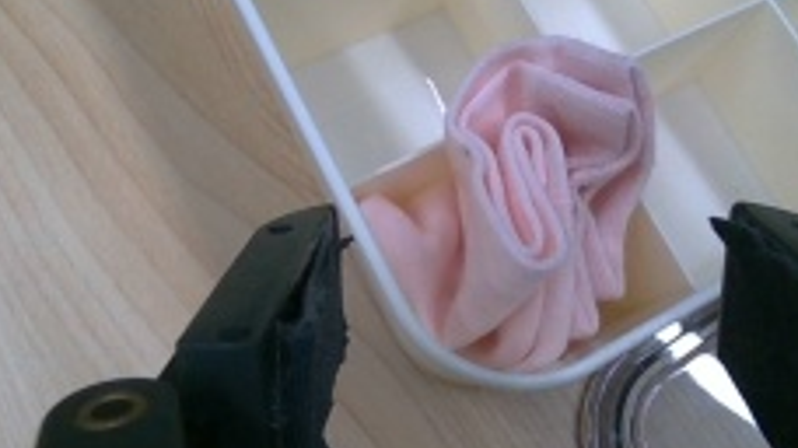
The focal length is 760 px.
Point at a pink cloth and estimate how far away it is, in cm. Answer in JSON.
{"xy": [502, 243], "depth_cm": 15.6}
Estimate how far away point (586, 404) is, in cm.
21.4
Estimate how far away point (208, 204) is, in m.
0.218
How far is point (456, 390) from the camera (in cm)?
21.1
